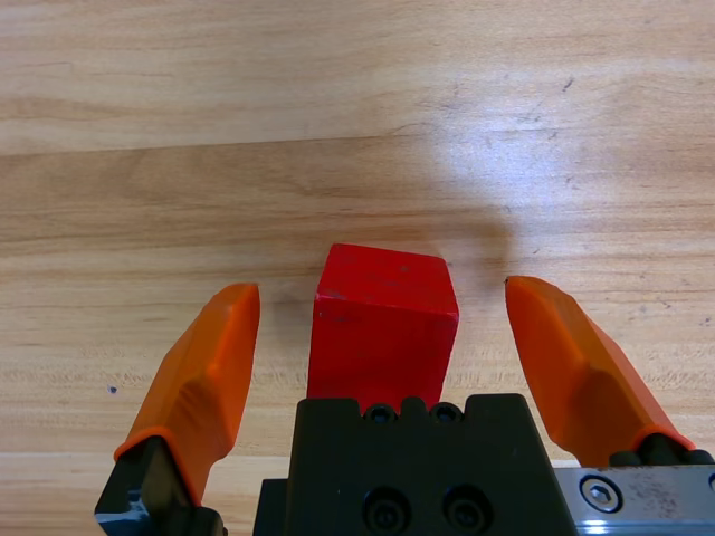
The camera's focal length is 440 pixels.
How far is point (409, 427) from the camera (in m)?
0.076
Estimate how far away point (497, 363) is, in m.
0.173
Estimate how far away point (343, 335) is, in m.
0.117
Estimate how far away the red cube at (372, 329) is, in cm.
11.5
